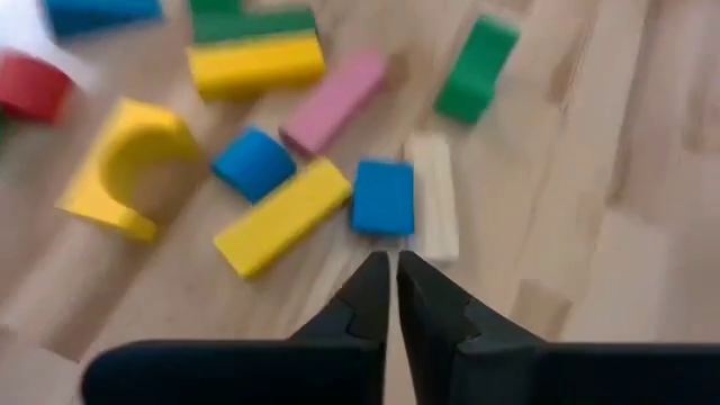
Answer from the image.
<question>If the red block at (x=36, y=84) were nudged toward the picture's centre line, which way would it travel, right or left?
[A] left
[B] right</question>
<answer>B</answer>
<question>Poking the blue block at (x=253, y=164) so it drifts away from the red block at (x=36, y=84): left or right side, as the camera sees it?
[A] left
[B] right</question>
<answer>A</answer>
